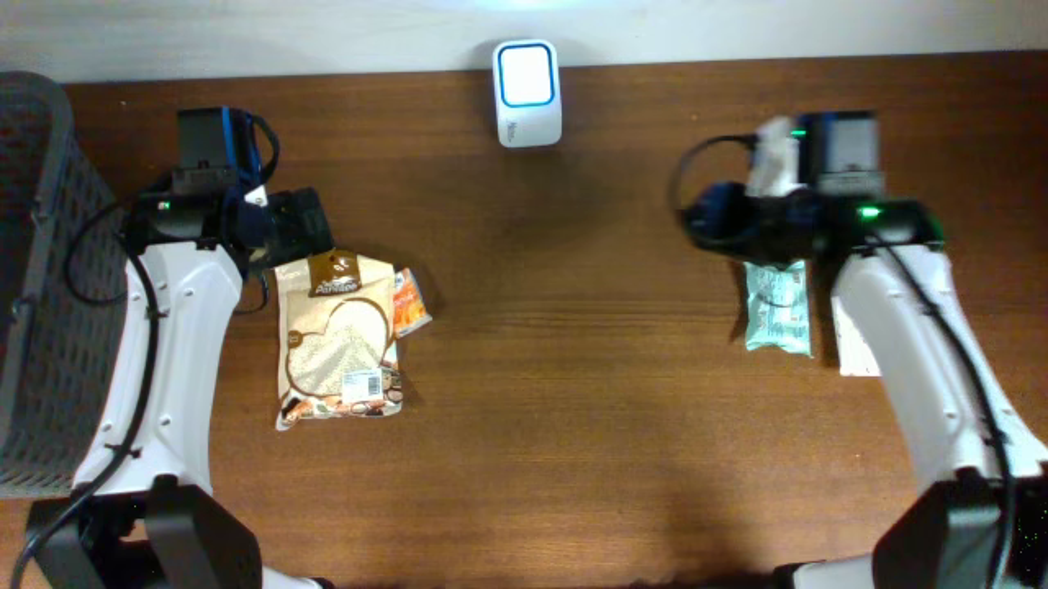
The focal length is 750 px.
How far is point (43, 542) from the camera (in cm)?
40.1
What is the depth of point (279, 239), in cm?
70.2
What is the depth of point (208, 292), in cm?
50.3
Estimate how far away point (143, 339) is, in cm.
47.1
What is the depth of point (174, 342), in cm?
47.1
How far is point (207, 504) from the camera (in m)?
0.423
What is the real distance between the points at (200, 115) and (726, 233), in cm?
46.6
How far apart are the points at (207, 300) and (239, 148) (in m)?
0.168
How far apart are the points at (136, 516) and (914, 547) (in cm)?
46.3
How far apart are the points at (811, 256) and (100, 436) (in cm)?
50.1
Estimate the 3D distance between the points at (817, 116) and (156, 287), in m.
0.516
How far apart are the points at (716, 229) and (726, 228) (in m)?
0.010
